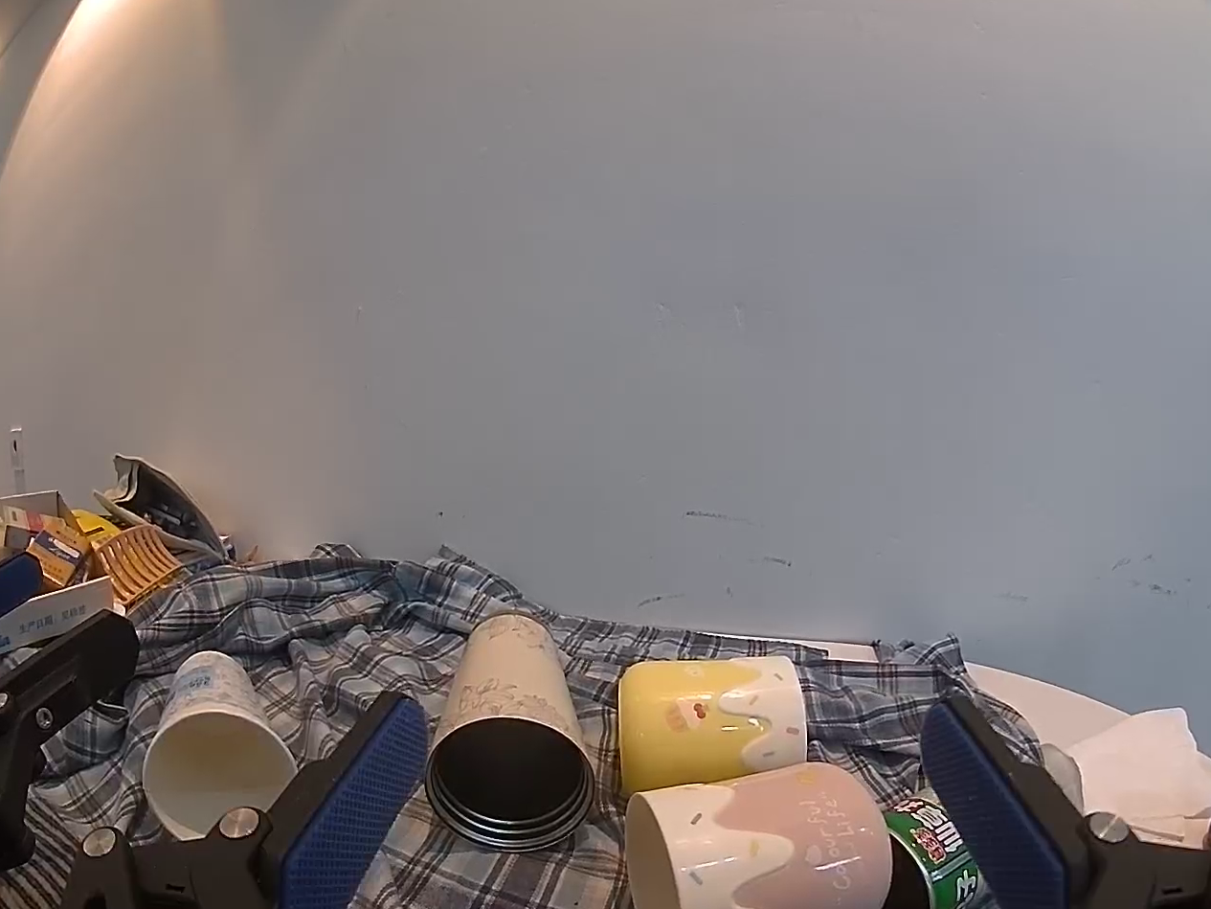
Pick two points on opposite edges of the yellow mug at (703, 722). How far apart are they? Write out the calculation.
True span ≈ 9.5 cm
Opposite edges: (618, 730), (805, 713)
Span in pixels = √((805 − 618)² + (730 − 713)²) = 188 px
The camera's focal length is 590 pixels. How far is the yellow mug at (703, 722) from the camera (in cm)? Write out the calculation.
Distance from the camera = focal length × true span ÷ span in pixels = 590 × 9.5 ÷ 188 = 29.8 cm
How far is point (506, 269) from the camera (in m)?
0.49
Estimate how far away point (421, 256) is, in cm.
49.2
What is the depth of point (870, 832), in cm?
19.7
